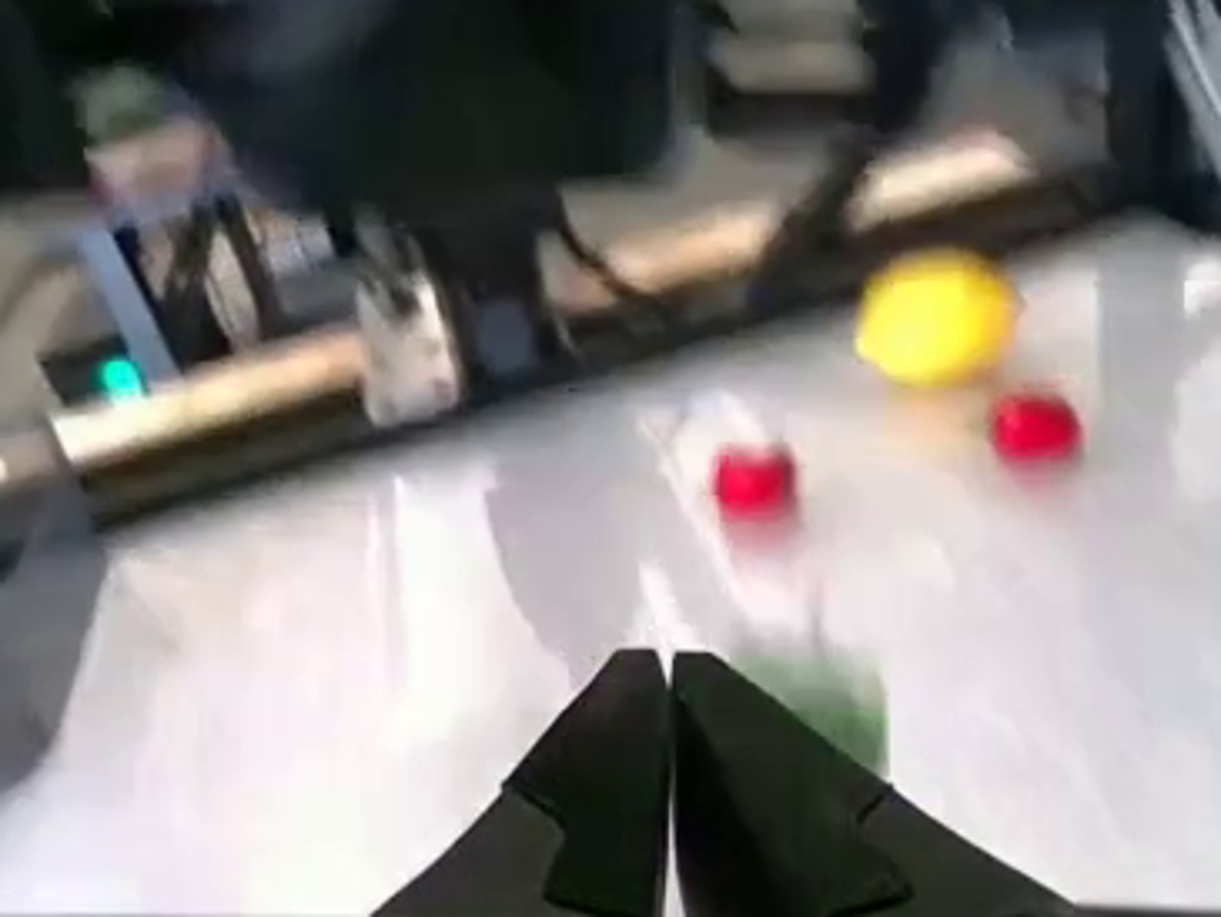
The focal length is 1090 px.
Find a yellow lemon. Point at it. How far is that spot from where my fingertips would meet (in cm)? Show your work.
Where the fingertips would meet: at (676, 707), depth ~ 11.0 cm
Yellow lemon: at (938, 312), depth ~ 47.6 cm
Ahead = object depth - fingertip depth = 47.6 - 11.0 = 36.6 cm
Right of the fingertips ~ 14.9 cm
Down from the fingertips ~ -10.9 cm
Distance = sqrt(ahead**2 + right**2 + down**2) = sqrt(36.6**2 + 14.9**2 + (-10.9)**2) = 41.0 cm
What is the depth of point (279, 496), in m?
0.558
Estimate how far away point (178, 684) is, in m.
0.451
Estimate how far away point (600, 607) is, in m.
0.425
